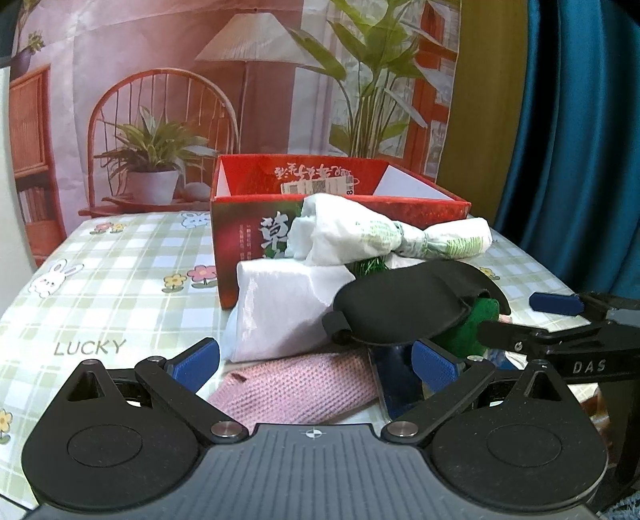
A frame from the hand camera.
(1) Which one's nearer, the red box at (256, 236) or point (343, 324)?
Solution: point (343, 324)
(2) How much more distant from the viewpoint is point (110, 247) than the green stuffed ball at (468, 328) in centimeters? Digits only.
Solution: 20
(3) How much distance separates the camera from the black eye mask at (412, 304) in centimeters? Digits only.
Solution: 21
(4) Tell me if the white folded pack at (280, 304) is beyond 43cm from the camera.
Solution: No.
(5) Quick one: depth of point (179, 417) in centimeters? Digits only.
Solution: 6
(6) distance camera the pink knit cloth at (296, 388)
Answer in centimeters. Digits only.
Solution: 21
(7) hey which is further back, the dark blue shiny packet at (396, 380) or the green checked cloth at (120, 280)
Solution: green checked cloth
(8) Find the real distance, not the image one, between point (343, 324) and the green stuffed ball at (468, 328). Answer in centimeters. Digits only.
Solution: 10
